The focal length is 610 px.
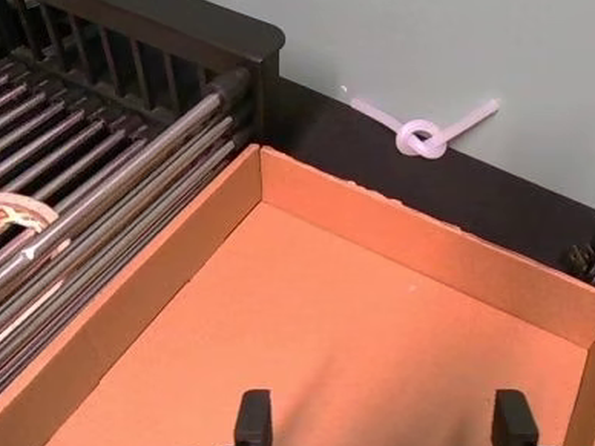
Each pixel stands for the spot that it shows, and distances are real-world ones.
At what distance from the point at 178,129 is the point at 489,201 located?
181mm

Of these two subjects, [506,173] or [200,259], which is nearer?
[200,259]

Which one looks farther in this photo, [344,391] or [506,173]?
[506,173]

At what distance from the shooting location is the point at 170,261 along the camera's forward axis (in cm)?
28.2

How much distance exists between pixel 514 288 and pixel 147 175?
17.4 centimetres

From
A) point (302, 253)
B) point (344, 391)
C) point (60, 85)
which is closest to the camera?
point (344, 391)

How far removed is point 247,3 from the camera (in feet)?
1.314

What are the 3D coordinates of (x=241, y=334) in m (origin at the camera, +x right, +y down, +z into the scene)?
(-0.025, 0.052, 0.284)

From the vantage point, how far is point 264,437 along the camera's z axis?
16.7cm

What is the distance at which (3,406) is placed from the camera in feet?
0.729

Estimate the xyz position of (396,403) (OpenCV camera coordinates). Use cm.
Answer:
(4.3, 7.9, 26.0)

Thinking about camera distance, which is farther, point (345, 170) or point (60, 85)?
point (60, 85)

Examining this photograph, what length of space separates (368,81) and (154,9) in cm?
13.6

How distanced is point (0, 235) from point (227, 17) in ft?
0.517

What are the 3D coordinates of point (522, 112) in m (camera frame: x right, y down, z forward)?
(0.125, -0.062, 0.326)

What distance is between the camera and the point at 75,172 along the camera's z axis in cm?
34.2

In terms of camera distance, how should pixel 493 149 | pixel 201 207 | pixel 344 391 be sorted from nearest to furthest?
pixel 344 391
pixel 201 207
pixel 493 149

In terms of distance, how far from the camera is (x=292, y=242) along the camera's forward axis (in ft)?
1.055

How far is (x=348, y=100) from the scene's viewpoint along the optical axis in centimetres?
39.9

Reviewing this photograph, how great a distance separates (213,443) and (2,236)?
0.515 ft

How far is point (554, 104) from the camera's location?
0.310m

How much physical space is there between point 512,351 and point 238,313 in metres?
0.132

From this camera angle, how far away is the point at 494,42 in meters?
0.309
